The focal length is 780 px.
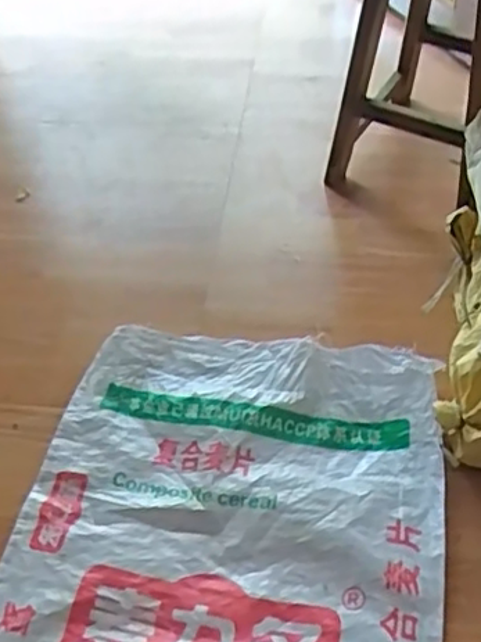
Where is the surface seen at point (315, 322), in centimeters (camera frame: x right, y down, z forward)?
(14.3, 0.3, 149.0)

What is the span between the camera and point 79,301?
62.43 inches

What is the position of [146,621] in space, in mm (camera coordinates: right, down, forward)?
(-131, 420, 1084)

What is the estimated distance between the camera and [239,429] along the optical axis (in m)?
1.275

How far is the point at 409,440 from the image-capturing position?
1250 millimetres

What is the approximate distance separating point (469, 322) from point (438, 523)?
31.5 centimetres

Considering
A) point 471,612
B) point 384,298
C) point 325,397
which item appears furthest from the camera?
point 384,298

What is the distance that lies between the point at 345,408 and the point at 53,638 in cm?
57.4

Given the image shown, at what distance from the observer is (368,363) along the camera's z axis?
1343mm

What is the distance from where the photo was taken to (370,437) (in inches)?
50.00

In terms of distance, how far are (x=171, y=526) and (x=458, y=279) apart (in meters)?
0.625

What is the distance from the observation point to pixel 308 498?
118.7 cm

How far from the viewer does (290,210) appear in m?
1.733

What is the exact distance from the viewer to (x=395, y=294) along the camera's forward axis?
1.489m

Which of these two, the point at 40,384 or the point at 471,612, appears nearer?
the point at 471,612

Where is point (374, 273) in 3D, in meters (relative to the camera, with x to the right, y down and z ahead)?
(0.267, -0.093, 1.555)

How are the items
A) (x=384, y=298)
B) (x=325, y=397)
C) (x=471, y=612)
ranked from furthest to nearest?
(x=384, y=298) > (x=325, y=397) > (x=471, y=612)

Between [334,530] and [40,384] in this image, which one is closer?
[334,530]

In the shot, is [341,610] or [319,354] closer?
[341,610]

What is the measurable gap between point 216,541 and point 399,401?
379 mm

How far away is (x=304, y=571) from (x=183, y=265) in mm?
706

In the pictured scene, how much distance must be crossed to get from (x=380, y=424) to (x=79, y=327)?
0.627 meters

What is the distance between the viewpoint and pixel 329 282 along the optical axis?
5.132 ft
